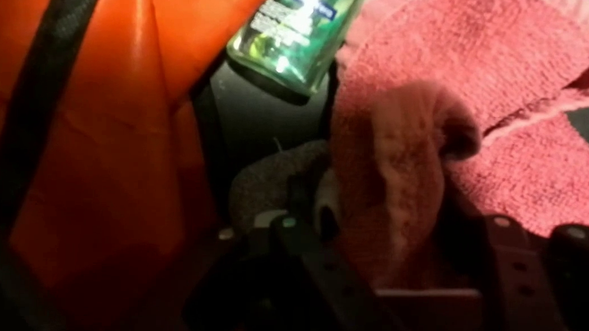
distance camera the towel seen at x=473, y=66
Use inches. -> 5.9 inches
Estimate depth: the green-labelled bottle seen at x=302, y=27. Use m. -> 0.152 metres
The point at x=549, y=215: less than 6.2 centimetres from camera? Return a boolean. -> False
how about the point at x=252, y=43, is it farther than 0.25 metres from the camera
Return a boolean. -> False
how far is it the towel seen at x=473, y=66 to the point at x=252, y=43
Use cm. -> 8.1 centimetres
